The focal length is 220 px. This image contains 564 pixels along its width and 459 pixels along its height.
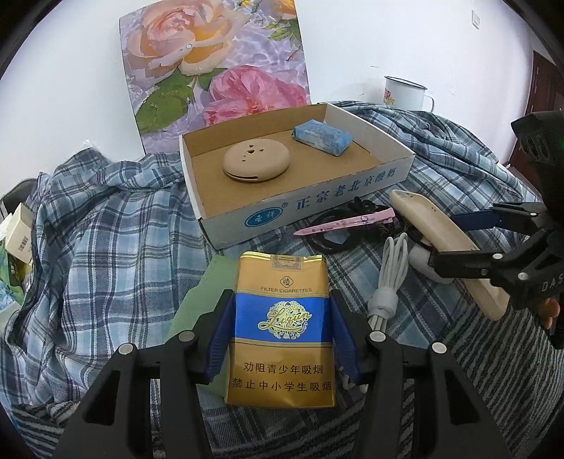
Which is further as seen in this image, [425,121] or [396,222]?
[425,121]

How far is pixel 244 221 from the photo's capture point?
0.159 metres

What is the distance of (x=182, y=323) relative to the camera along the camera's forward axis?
0.122 meters

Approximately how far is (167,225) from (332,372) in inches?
7.66

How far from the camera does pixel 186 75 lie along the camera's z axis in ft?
0.776

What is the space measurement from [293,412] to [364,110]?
40.2 centimetres

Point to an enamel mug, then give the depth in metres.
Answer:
(405, 94), 0.332 metres

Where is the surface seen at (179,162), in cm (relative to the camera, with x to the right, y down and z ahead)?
(-14.3, -10.6, 26.8)

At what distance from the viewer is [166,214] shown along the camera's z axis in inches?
8.21

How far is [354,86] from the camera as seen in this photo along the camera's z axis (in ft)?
1.354

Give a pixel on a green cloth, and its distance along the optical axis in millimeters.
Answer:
(208, 293), 139 millimeters

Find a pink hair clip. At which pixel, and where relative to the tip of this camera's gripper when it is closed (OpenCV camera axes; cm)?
[345, 222], offset (5.1, -4.7, 3.7)

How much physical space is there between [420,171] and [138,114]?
1.401ft

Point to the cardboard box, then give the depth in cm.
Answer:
(317,208), 19.0 cm

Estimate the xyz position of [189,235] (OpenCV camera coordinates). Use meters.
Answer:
(-0.083, -0.002, 0.183)

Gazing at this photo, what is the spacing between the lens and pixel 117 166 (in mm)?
222

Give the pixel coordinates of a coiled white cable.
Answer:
(388, 275)

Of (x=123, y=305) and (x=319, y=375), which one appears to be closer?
(x=319, y=375)

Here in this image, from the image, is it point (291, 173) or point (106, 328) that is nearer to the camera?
point (106, 328)

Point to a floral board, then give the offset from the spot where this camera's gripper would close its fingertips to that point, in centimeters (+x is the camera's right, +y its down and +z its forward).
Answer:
[215,67], offset (-10.1, -29.5, 11.4)

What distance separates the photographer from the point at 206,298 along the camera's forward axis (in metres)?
0.137

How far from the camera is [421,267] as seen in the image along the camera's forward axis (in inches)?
5.48

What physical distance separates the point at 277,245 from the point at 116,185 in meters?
0.234
